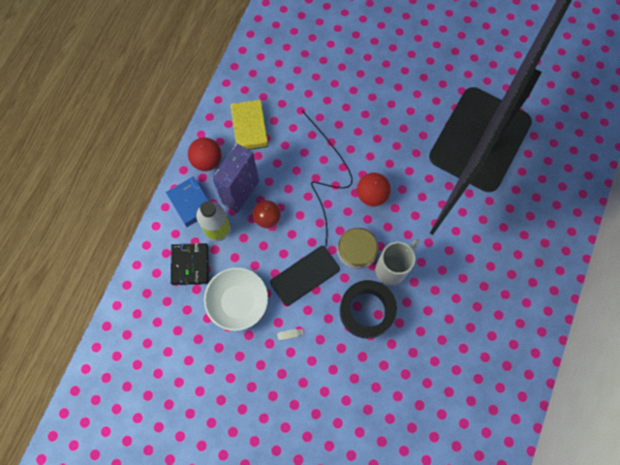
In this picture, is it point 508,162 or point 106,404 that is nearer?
point 106,404

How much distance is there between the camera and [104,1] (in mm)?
2302

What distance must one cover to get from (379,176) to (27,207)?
52.16 inches

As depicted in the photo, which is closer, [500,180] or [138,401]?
[138,401]

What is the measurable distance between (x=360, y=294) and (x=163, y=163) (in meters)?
1.08

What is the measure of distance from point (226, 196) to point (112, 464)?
57.4cm

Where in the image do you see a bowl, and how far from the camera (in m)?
[235, 298], 1.312 m

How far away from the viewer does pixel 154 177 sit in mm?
2113

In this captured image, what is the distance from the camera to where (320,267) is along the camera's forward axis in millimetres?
1327

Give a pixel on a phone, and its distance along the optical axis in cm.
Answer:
[304,275], 132.2 cm

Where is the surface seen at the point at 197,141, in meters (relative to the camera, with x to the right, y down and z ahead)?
(-0.243, -0.195, 1.345)

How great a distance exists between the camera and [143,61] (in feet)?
7.33

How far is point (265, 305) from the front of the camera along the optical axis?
1273mm

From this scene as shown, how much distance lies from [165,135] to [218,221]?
1011 mm

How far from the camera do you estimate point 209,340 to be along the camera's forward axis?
1.29 m

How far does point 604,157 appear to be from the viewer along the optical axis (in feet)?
4.62

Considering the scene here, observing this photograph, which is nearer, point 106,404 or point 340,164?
point 106,404

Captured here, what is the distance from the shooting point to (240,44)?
148.4 cm

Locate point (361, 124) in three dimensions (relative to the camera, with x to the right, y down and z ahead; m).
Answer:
(0.118, -0.247, 1.428)
